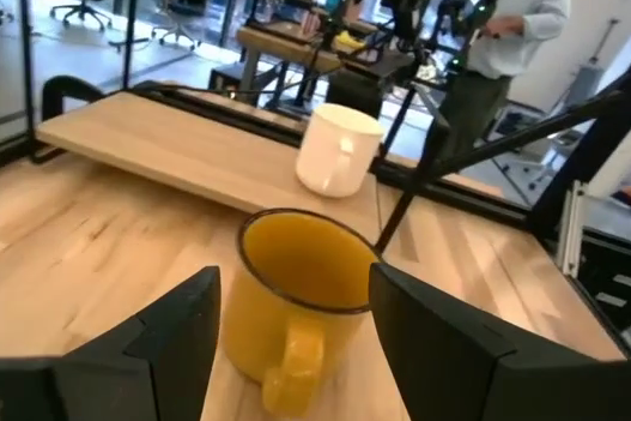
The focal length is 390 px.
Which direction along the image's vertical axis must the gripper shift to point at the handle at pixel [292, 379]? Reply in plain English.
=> Down, in the image.
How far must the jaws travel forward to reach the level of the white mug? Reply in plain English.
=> It's 31.6 centimetres.
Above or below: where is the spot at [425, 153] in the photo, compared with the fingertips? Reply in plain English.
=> In the photo, the spot at [425, 153] is above the fingertips.
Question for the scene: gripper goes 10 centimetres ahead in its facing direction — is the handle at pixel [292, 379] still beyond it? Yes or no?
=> No.
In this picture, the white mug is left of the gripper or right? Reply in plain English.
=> The answer is right.
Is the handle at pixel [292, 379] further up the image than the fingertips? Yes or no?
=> No.
